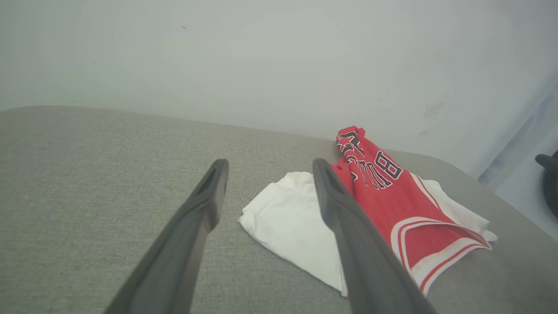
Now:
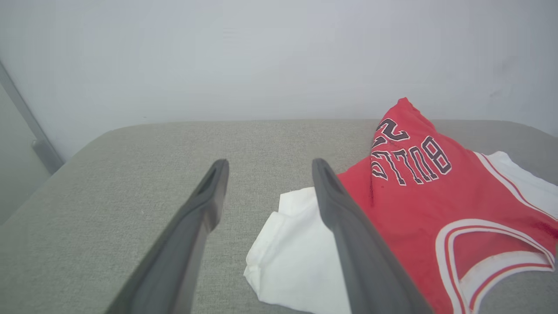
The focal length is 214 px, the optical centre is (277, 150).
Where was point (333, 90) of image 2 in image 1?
[284, 107]
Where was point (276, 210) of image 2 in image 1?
hidden
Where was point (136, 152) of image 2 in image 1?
[44, 131]
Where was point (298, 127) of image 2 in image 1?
[243, 133]
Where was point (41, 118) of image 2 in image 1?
out of view
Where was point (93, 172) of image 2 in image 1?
out of view
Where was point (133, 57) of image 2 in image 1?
[71, 31]
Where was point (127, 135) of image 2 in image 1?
[40, 113]
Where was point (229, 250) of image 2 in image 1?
[126, 249]
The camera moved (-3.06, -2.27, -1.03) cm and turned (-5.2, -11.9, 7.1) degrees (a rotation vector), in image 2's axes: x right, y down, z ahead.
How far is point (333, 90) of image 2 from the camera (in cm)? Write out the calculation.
In image 1: (284, 107)
Lens distortion: small
Without the rotation = (284, 107) rotated by (5.2, 11.9, -7.1) degrees = (323, 81)
Shift in x = 323 - 333 = -10 px
Pixels from centre = 323 - 277 = 46 px
Depth = (focal length × move right - pixels from centre × move ahead) / shift = (214 × (-3.06) - 46 × (-1.03)) / (-10) = (-654.84 - (-47.38)) / (-10) = -607.46 / (-10) = 60.7 cm
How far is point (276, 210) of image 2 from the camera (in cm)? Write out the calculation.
In image 1: hidden, so can't triangulate
Depth by eye ≈ 26.6 cm
